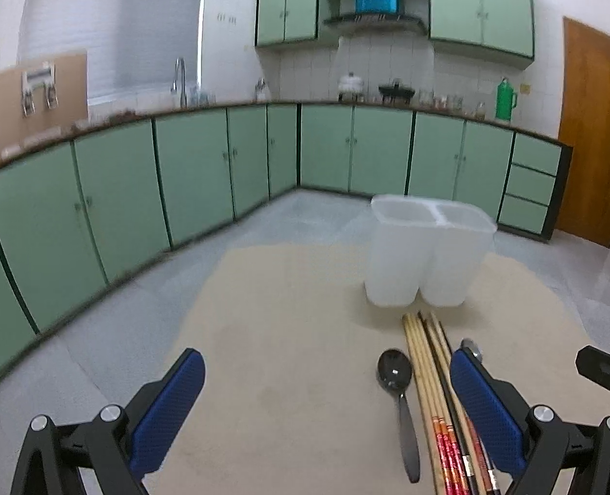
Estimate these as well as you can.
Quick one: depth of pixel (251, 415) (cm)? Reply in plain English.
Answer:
About 22.1 centimeters from the camera.
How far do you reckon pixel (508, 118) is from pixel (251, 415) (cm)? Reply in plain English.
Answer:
It's about 216.6 centimeters.
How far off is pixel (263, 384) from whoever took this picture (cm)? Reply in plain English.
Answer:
Its depth is about 25.2 centimeters.
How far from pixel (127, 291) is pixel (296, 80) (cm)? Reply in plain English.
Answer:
About 241.6 centimeters apart.
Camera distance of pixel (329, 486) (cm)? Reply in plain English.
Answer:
I'd estimate 16.3 centimeters.
